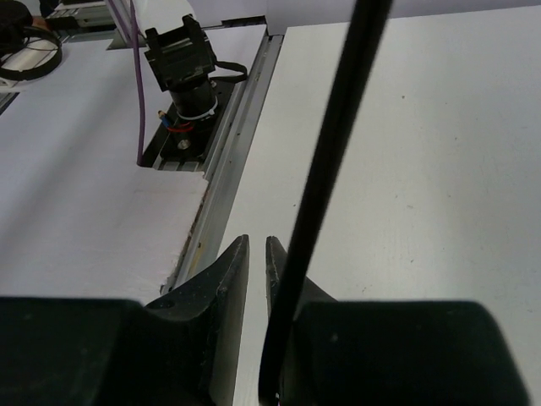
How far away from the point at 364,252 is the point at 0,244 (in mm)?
459

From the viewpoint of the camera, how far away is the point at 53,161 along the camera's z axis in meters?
0.525

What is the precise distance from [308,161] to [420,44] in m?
0.325

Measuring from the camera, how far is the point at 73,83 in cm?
67.9

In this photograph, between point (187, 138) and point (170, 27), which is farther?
point (187, 138)

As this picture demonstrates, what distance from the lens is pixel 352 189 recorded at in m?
0.389

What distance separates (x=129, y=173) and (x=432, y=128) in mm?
419

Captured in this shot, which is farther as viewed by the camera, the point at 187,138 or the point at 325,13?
the point at 325,13

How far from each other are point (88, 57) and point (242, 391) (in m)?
0.787

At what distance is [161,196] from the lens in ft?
1.419

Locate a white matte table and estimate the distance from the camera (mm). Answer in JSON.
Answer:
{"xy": [423, 169], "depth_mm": 389}

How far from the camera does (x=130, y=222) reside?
41.3 centimetres

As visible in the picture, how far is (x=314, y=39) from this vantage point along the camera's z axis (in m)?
0.623

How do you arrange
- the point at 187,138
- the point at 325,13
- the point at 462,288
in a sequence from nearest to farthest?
the point at 462,288 → the point at 187,138 → the point at 325,13

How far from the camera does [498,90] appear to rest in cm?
45.2

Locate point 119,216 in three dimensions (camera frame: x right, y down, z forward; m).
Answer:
(-0.194, 0.011, 0.422)

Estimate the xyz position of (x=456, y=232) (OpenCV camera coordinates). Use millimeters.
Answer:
(189, 24, 333)

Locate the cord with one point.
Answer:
(330, 152)

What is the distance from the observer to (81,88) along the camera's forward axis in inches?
25.98
